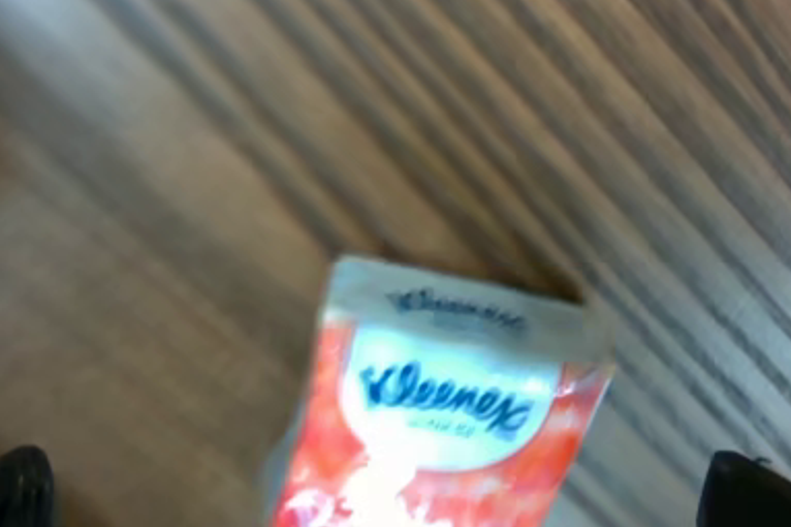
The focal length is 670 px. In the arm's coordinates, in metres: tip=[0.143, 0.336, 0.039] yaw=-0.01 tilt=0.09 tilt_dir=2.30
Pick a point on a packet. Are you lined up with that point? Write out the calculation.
Packet: at (455, 391)
Spot straight below the gripper: (385, 393)
Gap right in the image ≈ 0.012 m
Gap up in the image ≈ 0.001 m
Image right, in the arm's axes = (cos(yaw), sin(yaw)) = (cos(-0.01), sin(-0.01)) = (1.000, -0.010)
Image up, in the arm's axes = (-sin(yaw), cos(yaw)) = (0.010, 1.000)
Move = gap right × image right + gap up × image up = 0.012 × (1.000, -0.010) + 0.001 × (0.010, 1.000) = (0.012, 0.001) m
Target = tip + move = (0.143, 0.336) + (0.012, 0.001) = (0.155, 0.337) m
Length of the move = √(0.012² + 0.001²) = 0.012 m
Lined up (within 0.02 m)? 0.012 < 0.02, so yes
